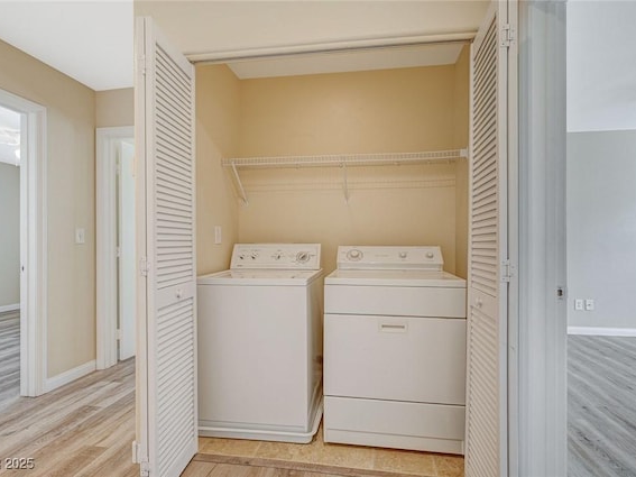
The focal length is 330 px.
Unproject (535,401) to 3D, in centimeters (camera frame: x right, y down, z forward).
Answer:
(72, 54, 107)

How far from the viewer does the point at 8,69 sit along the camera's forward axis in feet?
7.46

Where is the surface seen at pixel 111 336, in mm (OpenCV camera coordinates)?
(-1779, 844, 2939)

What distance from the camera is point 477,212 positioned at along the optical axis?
4.49ft

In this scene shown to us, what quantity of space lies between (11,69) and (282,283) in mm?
2357

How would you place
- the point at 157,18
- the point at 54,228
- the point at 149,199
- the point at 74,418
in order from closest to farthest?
the point at 149,199 < the point at 157,18 < the point at 74,418 < the point at 54,228

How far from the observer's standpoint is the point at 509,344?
107 centimetres

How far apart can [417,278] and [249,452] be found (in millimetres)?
1277

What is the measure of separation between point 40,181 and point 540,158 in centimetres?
307

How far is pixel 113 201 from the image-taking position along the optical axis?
2.94 meters

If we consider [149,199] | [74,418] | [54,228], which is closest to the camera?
[149,199]

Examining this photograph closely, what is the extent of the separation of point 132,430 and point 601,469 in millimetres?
2492

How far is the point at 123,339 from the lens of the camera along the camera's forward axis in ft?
10.1

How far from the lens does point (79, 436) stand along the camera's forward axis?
1.93 m

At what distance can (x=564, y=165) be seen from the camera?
3.47ft

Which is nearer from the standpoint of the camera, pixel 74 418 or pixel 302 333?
pixel 302 333

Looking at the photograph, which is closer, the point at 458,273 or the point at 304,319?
the point at 304,319

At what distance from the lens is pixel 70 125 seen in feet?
8.78

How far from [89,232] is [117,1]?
1.78 meters

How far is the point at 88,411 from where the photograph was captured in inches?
86.8

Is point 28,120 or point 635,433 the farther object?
point 28,120

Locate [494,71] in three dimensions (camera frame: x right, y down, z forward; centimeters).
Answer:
(63, -60, 117)

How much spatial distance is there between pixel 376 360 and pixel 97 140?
285 cm
